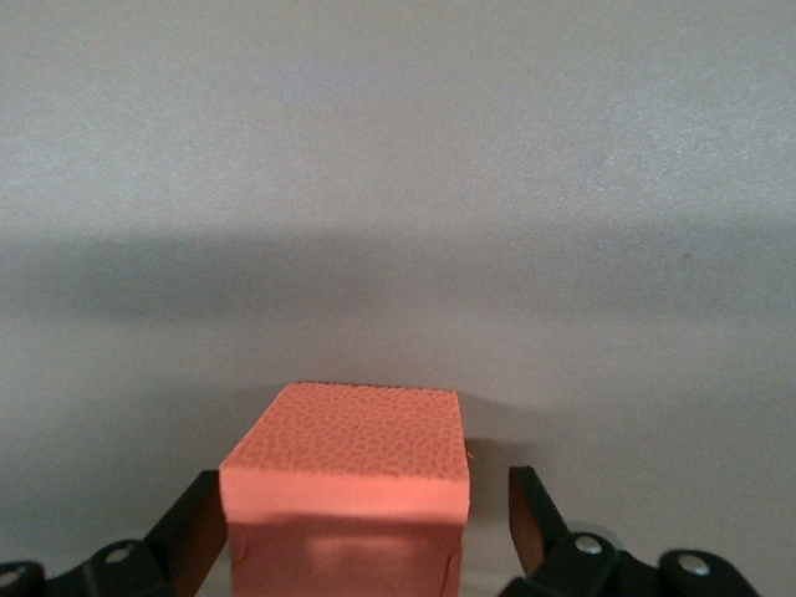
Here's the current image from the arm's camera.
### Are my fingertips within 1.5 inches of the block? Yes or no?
No.

